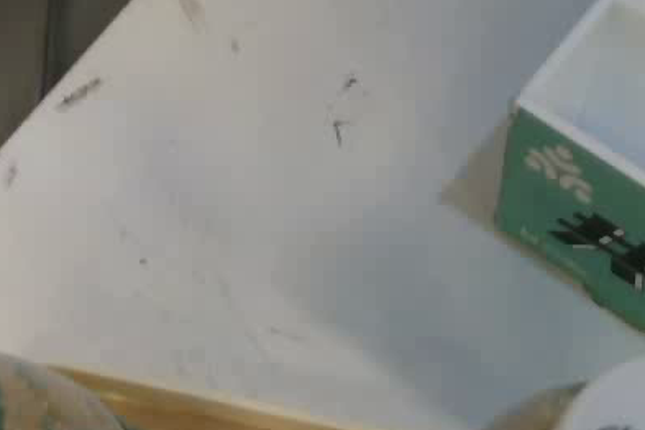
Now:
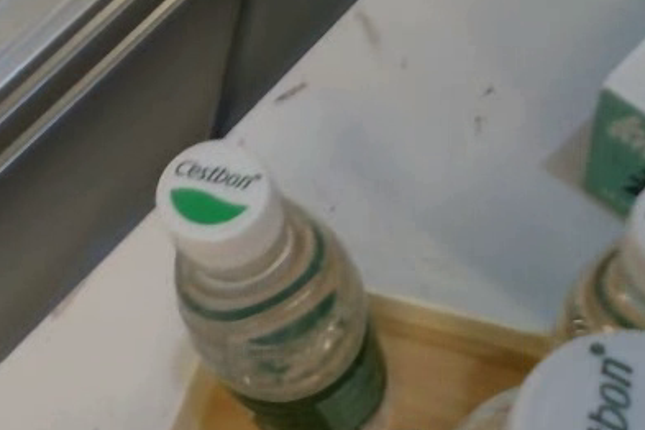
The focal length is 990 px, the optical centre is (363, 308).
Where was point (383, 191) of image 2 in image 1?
[213, 233]
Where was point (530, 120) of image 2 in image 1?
[413, 125]
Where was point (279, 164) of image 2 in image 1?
[66, 198]
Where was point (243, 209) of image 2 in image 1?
out of view
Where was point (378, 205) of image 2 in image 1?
[207, 255]
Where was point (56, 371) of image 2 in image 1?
out of view
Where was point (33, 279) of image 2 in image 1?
out of view
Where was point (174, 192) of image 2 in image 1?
out of view
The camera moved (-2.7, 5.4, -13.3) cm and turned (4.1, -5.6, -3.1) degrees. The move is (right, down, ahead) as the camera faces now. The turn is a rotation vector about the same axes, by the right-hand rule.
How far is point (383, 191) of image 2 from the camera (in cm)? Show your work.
Same point in image 1: (213, 233)
Lens distortion: small
Without the rotation = (213, 233) rotated by (-4.1, 5.6, 3.1) degrees = (313, 299)
Shift in y = 299 - 191 = 108 px
Pixels from centre = 299 - 308 = -9 px
Depth = (focal length × move down - pixels from centre × move ahead) / shift = (990 × 5.4 - (-9) × (-13.3)) / 108 = (5346 - 119.7) / 108 = 5226.3 / 108 = 48.4 cm
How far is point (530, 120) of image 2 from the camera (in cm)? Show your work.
Same point in image 1: (413, 125)
Lens distortion: small
Without the rotation = (413, 125) rotated by (-4.1, 5.6, 3.1) degrees = (518, 202)
Shift in y = 202 - 120 = 82 px
Pixels from centre = 202 - 308 = -106 px
Depth = (focal length × move down - pixels from centre × move ahead) / shift = (990 × 5.4 - (-106) × (-13.3)) / 82 = (5346 - 1409.8) / 82 = 3936.2 / 82 = 48.0 cm
